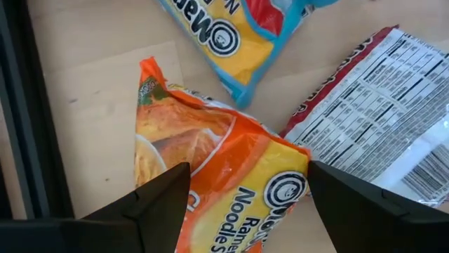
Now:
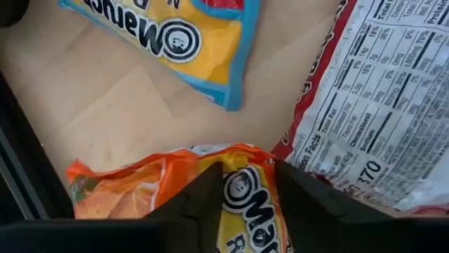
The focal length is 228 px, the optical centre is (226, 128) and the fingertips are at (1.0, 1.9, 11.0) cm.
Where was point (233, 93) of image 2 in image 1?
[247, 94]
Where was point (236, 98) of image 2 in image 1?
[247, 99]
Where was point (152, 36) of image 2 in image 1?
[204, 27]
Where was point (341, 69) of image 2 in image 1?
[332, 104]
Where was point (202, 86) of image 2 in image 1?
[226, 80]
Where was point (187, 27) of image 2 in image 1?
[232, 31]
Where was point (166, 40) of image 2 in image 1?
[213, 34]
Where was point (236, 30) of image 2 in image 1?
[268, 49]
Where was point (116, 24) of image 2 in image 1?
[176, 3]
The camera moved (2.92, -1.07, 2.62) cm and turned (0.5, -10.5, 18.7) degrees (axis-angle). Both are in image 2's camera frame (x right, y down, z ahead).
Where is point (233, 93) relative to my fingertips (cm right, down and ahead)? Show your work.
In image 1: (247, 94)
Lens distortion: small
With the camera's turn undone = (247, 94) rotated by (-0.5, 10.5, -18.7) degrees = (277, 83)
Disparity in x = 277 − 233 = 44 px
Pixels from centre = 277 − 226 = 51 px
Depth = (focal length × move right − pixels from centre × move ahead) ÷ disparity = (228 × 2.92 − 51 × 2.62) ÷ 44 = (665.76 − 133.62) ÷ 44 = 532.14 ÷ 44 = 12.1 cm
Right of the camera = (x − centre x) × depth ÷ focal length = (233 − 226) × 12.1 ÷ 228 = 0.4 cm
Down from the camera = (y − centre y) × depth ÷ focal length = (93 − 128) × 12.1 ÷ 228 = -1.9 cm
Offset = (right, down, depth) − fingertips = (0.4, -1.9, 12.1) − (1.0, 1.9, 11.0) = (-0.6, -3.8, 1.1) cm
Would closing now pinch that exact spot? no
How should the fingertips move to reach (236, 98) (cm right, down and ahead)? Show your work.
In image 1: (247, 99)
Lens distortion: small
With the camera's turn undone = (247, 99) rotated by (-0.5, 10.5, -18.7) degrees = (279, 88)
Disparity in x = 279 − 236 = 43 px
Pixels from centre = 279 − 226 = 53 px
Depth = (focal length × move right − pixels from centre × move ahead) ÷ disparity = (228 × 2.92 − 53 × 2.62) ÷ 43 = (665.76 − 138.86) ÷ 43 = 526.9 ÷ 43 = 12.3 cm
Right of the camera = (x − centre x) × depth ÷ focal length = (236 − 226) × 12.3 ÷ 228 = 0.5 cm
Down from the camera = (y − centre y) × depth ÷ focal length = (98 − 128) × 12.3 ÷ 228 = -1.6 cm
Offset = (right, down, depth) − fingertips = (0.5, -1.6, 12.3) − (1.0, 1.9, 11.0) = (-0.5, -3.5, 1.3) cm
Would closing now pinch that exact spot? no
